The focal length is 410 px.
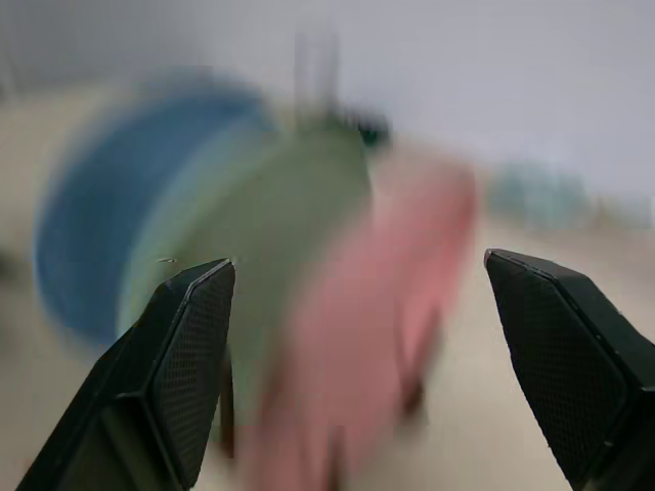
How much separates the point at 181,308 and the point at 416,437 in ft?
0.70

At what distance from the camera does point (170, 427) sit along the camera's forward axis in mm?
63

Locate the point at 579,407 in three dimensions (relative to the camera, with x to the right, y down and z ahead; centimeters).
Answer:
(4.3, 2.7, 6.7)

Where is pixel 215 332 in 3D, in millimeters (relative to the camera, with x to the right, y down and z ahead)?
(-23, 19, 86)

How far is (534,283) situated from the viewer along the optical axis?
0.08 meters

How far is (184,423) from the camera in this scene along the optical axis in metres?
0.07

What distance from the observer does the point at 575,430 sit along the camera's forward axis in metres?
0.07

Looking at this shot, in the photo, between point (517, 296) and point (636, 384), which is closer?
point (636, 384)

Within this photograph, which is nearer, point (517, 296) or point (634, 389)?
point (634, 389)

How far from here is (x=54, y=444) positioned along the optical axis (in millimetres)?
53

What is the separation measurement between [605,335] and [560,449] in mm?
25

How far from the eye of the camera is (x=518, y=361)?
87 millimetres

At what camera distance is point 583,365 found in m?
0.07

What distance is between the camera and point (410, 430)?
243 millimetres

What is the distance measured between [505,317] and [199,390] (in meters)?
0.07

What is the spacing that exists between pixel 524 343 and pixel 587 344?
21mm

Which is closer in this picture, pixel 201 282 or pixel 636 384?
pixel 636 384

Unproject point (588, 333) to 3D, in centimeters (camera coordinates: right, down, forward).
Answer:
(4.3, 1.4, 6.4)

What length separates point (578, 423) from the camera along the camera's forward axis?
0.07 meters

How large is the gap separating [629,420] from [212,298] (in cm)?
7.4
